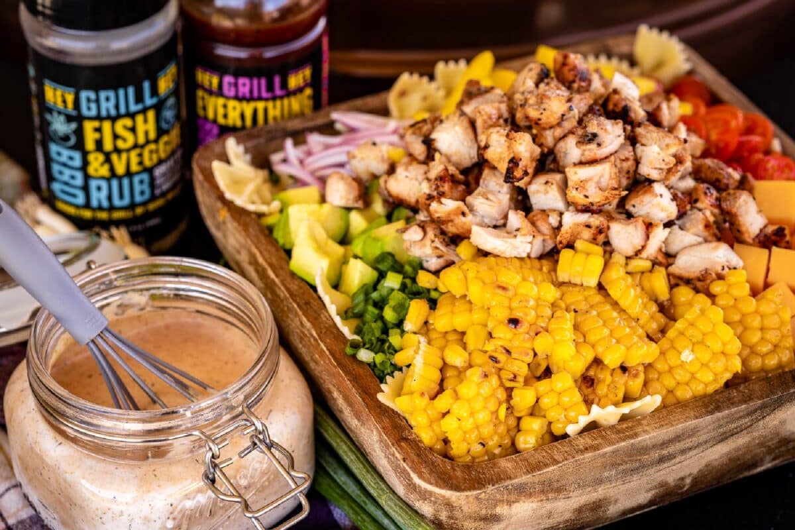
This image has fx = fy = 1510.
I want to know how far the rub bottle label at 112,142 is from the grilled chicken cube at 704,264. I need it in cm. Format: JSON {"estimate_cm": 28.2}
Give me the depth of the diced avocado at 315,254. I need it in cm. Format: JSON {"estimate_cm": 66.0}
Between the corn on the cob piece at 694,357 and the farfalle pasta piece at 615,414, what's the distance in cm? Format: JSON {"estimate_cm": 4.3}
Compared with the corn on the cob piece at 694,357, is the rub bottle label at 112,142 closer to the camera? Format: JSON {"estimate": false}
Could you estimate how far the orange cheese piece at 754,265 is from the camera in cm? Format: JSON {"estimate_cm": 66.7}
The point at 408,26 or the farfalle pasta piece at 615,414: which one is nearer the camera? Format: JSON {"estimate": "farfalle pasta piece at 615,414"}
